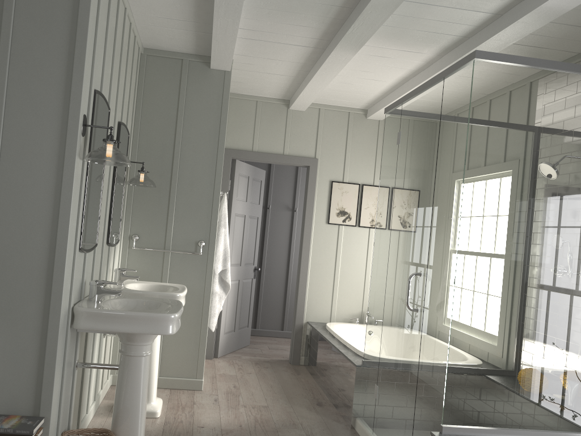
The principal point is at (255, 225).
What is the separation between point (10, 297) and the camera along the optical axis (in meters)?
2.34

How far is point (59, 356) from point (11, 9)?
164 cm

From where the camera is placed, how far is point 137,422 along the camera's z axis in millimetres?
2744

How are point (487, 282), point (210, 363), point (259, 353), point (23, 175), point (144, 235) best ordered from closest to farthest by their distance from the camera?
1. point (23, 175)
2. point (487, 282)
3. point (144, 235)
4. point (210, 363)
5. point (259, 353)

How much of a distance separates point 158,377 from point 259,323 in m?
2.58

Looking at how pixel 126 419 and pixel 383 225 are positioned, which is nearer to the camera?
pixel 126 419

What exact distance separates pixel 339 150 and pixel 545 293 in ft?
10.2

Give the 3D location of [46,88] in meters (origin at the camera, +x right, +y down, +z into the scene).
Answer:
(-0.98, -0.65, 2.36)

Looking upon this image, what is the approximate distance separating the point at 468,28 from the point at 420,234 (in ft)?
4.59

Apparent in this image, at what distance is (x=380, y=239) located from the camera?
11.7ft

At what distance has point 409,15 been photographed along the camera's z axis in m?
3.09

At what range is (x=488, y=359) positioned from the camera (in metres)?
2.50

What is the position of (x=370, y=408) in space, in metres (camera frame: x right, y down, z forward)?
(0.79, 1.25, 3.44)

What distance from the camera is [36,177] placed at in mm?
2355

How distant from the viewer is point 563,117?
2.55 meters

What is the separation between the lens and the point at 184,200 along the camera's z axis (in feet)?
13.7

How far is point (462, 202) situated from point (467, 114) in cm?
44

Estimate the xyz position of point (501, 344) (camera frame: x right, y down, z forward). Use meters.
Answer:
(1.23, 0.59, 2.51)

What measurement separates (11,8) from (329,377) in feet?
11.6

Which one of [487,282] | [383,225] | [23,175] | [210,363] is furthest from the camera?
[210,363]

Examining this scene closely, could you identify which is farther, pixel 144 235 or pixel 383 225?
pixel 144 235

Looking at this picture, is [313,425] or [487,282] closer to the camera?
[487,282]

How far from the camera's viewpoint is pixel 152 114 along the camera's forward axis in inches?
163
